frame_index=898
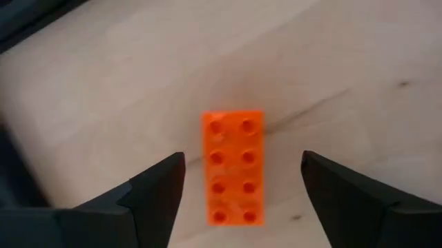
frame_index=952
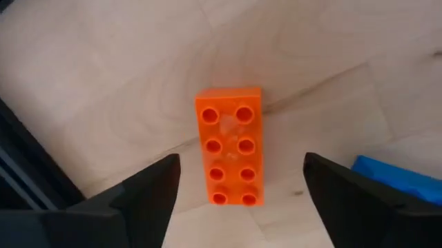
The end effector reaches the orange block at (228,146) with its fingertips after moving 7 mm left, 6 mm up and 9 mm forward.
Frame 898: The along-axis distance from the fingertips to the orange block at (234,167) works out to 9 mm.
